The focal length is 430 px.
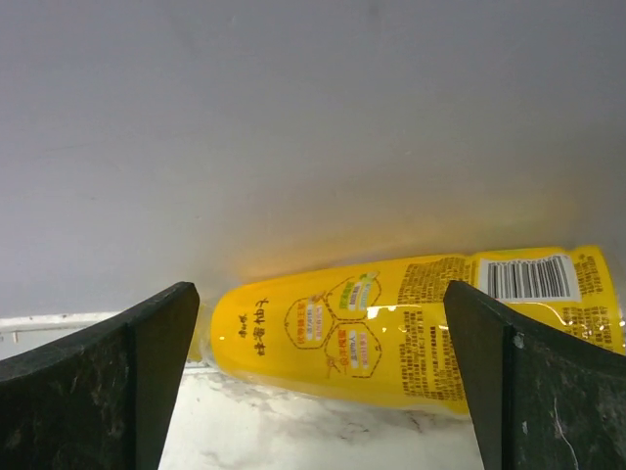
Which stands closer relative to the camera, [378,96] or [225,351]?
[378,96]

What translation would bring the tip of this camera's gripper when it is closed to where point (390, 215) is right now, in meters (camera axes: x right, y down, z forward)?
(0.029, -0.027, 0.018)

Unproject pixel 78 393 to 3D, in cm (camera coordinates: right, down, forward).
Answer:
(-4.5, 3.0, 8.3)

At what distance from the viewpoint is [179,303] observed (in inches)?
5.33

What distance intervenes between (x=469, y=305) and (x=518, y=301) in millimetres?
31

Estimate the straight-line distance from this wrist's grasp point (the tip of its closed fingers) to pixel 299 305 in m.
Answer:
0.03

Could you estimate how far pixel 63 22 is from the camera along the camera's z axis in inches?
4.09

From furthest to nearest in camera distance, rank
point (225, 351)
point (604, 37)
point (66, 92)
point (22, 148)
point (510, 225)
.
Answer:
point (225, 351) > point (510, 225) > point (22, 148) > point (66, 92) > point (604, 37)

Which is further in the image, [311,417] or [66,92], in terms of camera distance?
[311,417]

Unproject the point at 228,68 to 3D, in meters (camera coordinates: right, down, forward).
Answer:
(-0.022, -0.043, 0.112)

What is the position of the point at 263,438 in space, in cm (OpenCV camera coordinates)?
(-2.5, 10.2, 21.3)

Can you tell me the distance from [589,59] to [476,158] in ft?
0.14

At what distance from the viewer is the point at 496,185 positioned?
0.15m

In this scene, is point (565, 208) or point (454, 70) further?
point (565, 208)

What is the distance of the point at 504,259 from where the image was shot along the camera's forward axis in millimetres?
157

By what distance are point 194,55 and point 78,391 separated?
3.20 inches

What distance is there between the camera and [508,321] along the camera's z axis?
100 mm

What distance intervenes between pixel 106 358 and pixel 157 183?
0.08 meters

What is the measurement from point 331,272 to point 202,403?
0.11 meters

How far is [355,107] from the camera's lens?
0.396 ft

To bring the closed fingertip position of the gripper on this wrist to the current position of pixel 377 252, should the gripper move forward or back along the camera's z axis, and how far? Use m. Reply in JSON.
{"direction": "forward", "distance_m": 0.043}

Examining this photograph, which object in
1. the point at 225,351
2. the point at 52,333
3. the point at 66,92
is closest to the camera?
the point at 66,92

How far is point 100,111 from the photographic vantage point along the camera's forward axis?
0.421 ft

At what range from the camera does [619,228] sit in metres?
0.17

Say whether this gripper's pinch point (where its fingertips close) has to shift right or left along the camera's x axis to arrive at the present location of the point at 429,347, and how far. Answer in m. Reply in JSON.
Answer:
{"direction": "right", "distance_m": 0.040}

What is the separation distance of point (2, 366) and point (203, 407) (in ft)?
0.53

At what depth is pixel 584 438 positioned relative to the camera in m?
0.07
